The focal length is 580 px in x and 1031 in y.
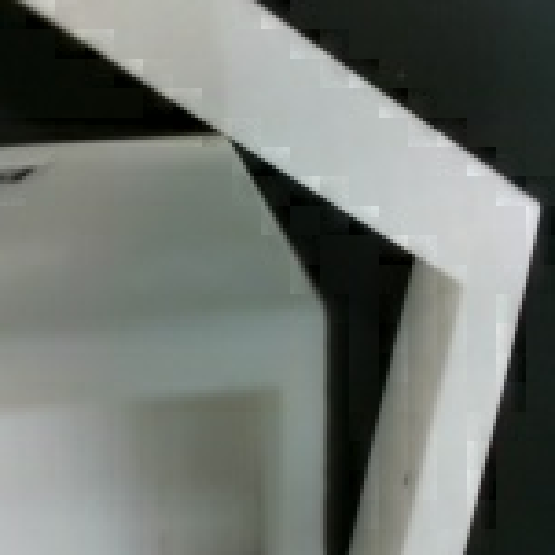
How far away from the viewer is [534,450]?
0.223 metres

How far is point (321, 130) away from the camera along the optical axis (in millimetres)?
158

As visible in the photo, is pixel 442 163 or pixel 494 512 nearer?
pixel 442 163

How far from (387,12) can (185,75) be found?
0.075 meters

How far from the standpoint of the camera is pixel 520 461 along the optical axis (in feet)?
0.729

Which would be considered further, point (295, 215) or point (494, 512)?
point (494, 512)

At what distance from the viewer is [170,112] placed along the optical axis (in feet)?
0.579

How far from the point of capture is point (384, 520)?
0.192 metres

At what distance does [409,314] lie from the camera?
199 mm

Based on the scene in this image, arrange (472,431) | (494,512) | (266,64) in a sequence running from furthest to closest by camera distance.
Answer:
1. (494,512)
2. (472,431)
3. (266,64)

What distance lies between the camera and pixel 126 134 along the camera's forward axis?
17.4 centimetres

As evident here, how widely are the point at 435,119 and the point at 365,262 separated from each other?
0.035 meters

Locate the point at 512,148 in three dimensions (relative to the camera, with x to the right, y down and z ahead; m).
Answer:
(0.080, -0.025, 0.207)

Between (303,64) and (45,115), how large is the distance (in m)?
0.076

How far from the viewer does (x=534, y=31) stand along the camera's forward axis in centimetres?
20.4

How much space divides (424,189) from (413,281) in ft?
0.118

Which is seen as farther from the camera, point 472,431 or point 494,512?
point 494,512

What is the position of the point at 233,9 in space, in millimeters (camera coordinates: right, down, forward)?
(-11, -38, 149)

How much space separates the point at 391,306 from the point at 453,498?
0.042 m

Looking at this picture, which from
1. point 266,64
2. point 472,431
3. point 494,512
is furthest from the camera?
point 494,512

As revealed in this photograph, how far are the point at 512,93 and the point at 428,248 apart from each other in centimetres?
5.8

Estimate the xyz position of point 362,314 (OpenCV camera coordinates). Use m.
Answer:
(0.029, 0.007, 0.200)

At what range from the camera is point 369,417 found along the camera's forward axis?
0.205 meters
